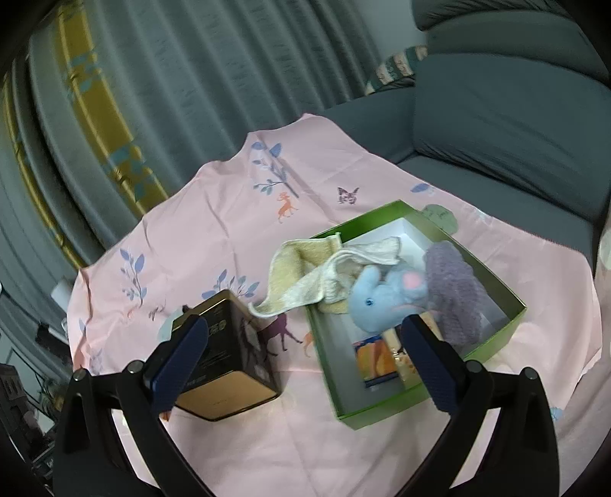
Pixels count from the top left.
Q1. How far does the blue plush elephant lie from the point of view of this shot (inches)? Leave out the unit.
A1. 9.4

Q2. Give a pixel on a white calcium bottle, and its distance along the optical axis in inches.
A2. not in this picture

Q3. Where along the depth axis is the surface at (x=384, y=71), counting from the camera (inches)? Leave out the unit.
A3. 27.5

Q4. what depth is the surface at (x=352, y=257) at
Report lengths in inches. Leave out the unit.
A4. 9.9

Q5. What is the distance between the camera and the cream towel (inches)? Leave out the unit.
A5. 9.7

